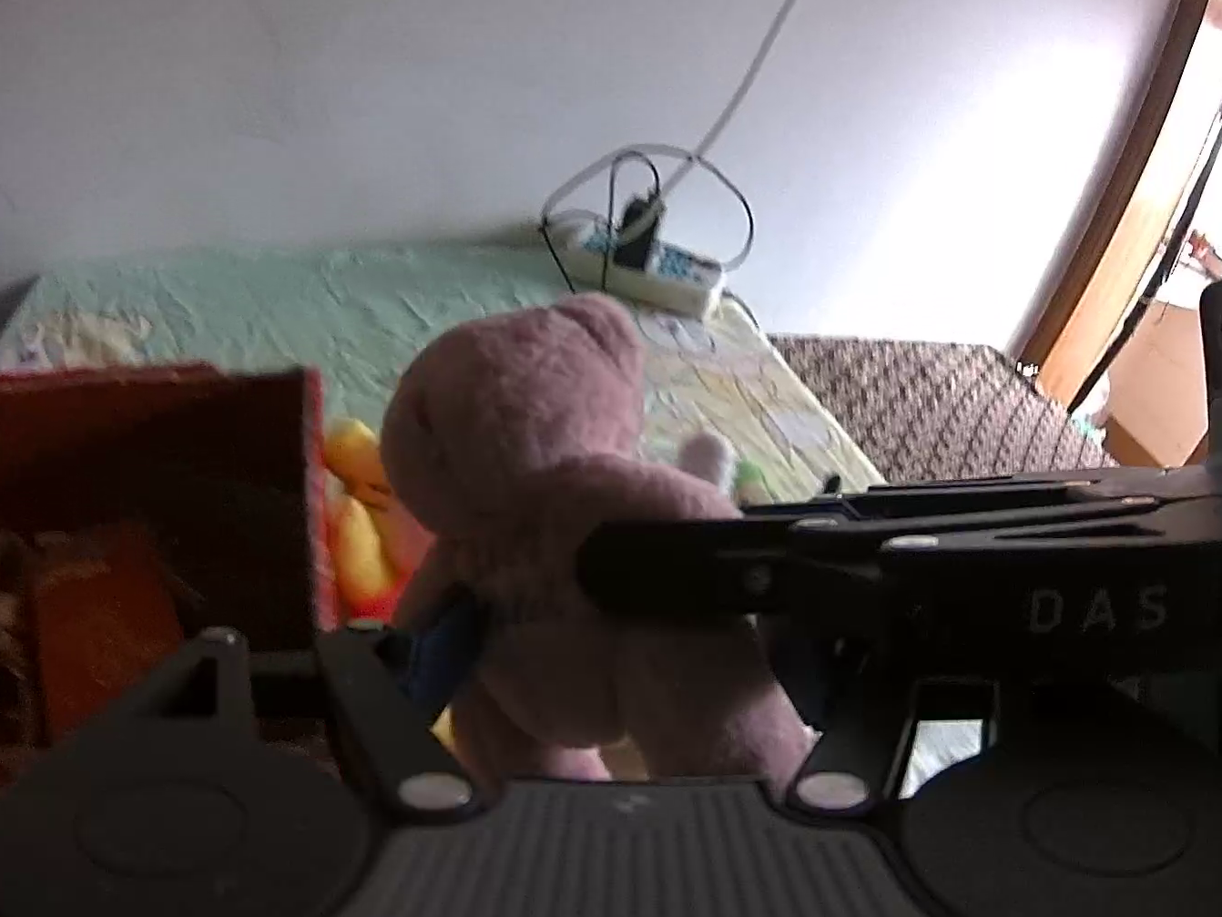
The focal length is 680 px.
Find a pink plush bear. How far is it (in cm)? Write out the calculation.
Pixel: (544, 480)
Edges: (502, 314), (619, 741)
Size in pixels = sqrt((619 - 502)^2 + (741 - 314)^2) = 443 px
Actual size: about 8.5 cm
Distance from the camera = focal length * actual size / size in pixels = 680 * 8.5 / 443 = 13.0 cm
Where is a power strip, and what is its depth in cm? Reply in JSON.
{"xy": [644, 266], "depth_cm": 66.4}
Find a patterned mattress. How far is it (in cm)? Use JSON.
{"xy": [935, 407], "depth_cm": 94.4}
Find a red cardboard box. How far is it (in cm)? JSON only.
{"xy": [97, 507], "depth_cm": 27.2}
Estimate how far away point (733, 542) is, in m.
0.104
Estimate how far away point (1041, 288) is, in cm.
117.6
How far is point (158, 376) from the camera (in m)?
0.257
